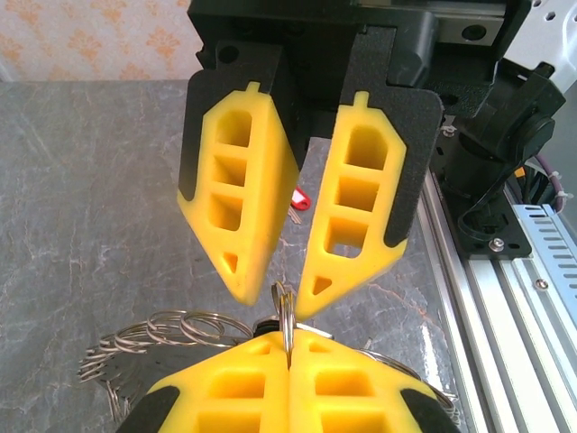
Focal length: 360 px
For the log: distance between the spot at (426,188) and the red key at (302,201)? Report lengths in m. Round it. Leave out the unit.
0.15
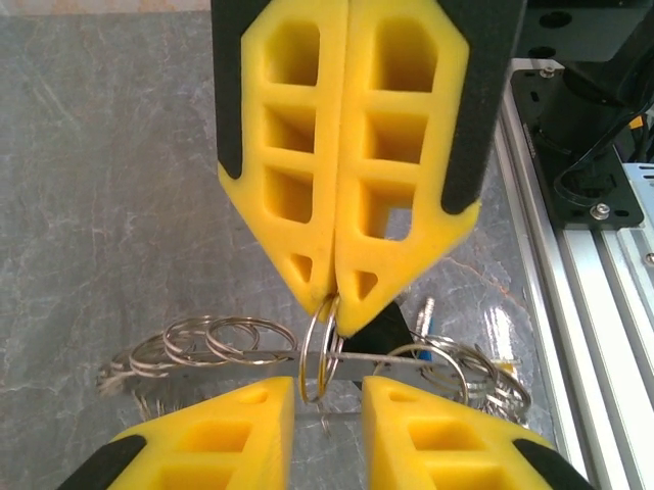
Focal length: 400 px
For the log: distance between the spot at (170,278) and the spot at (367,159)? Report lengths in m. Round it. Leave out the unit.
0.29
